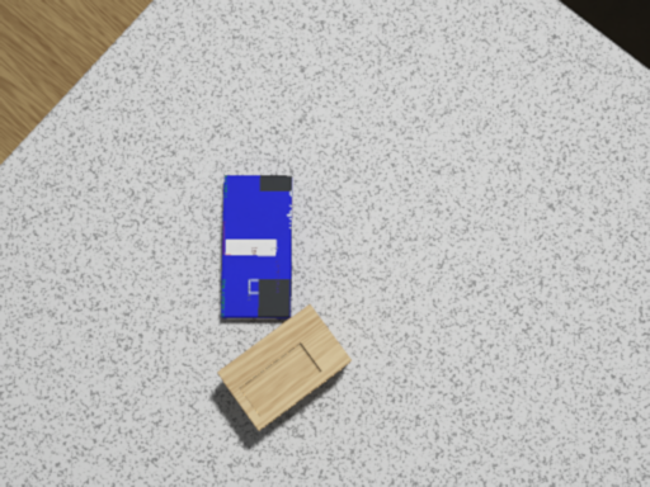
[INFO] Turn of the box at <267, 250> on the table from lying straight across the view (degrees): 90 deg
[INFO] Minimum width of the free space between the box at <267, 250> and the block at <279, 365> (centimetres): 0.5 cm
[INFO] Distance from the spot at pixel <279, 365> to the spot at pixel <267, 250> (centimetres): 10.1 cm
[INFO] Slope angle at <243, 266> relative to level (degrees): 0 deg
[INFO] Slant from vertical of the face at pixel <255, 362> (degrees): 90 deg
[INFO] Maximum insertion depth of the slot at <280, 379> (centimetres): 0.5 cm
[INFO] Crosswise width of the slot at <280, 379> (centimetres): 2.4 cm
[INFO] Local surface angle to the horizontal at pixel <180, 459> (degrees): 0 deg
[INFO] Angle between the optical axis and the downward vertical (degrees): 10 deg
